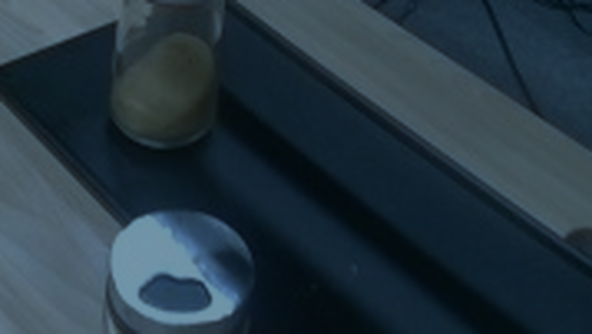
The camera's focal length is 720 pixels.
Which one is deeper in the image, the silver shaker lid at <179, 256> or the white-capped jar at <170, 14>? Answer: the white-capped jar
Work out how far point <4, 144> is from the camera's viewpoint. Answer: 41.8 cm
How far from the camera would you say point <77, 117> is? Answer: 43.5 cm
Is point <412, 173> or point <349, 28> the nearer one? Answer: point <412, 173>
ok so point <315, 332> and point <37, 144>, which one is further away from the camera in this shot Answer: point <37, 144>
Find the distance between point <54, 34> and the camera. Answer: 49.7 cm
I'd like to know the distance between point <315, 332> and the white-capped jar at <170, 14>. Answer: 18.0 cm
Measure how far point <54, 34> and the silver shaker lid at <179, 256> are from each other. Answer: 29.2 cm
